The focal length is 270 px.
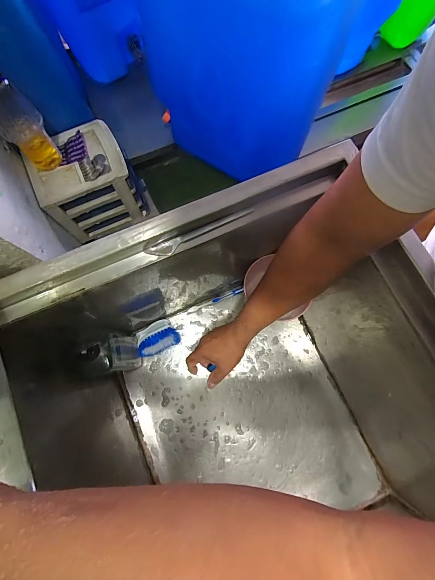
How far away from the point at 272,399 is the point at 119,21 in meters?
0.995

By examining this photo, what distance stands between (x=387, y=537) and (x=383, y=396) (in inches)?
26.14

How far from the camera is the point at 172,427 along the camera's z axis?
2.303 ft

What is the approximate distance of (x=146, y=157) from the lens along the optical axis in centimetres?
70.6

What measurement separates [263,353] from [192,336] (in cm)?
20.3

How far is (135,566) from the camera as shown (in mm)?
147

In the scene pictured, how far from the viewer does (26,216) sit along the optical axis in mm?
411

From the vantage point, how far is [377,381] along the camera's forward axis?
0.720 metres

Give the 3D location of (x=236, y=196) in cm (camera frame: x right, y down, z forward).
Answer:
(2.7, -13.0, 37.9)

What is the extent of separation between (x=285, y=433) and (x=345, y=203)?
62.4 cm

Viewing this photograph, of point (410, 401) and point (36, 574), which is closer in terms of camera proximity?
point (36, 574)

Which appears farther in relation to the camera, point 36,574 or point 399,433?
point 399,433

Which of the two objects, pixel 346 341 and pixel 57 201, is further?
pixel 346 341

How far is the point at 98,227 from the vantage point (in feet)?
1.997

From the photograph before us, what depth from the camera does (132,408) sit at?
0.713m

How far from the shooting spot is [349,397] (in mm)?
713

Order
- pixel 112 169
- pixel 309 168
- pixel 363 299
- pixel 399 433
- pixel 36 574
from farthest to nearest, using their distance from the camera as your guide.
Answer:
pixel 399 433 > pixel 112 169 > pixel 363 299 > pixel 309 168 > pixel 36 574

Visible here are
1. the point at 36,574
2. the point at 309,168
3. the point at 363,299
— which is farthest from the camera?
the point at 363,299

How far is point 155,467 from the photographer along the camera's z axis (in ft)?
2.217

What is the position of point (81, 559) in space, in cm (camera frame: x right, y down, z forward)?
(-7.5, 14.8, 14.9)

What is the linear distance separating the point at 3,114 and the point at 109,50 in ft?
1.542

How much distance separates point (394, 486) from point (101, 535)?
78.2 centimetres

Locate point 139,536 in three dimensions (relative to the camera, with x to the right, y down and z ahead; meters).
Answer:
(-0.045, 0.143, 0.157)
